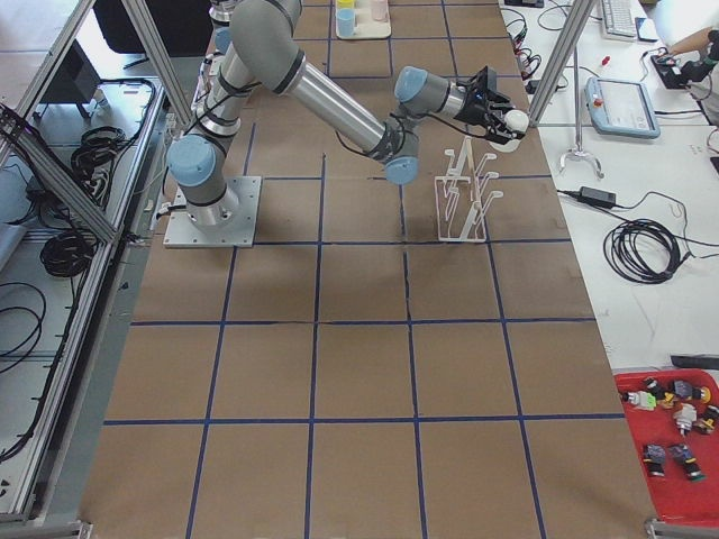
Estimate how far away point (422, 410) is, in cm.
95.1
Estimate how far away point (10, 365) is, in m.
1.671
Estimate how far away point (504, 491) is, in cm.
86.9
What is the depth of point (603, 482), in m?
0.874
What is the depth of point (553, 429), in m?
0.929
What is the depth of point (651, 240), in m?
1.259
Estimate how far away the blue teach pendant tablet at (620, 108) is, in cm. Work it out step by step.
Edges: (588, 105), (653, 110)
Real size ≈ 23.2 cm
Apparent size = sqrt((653 - 588)^2 + (110 - 105)^2) = 65 px
Focal length ≈ 410 px
Distance = focal length * real size / apparent size = 410 * 23.2 / 65 = 146.3 cm
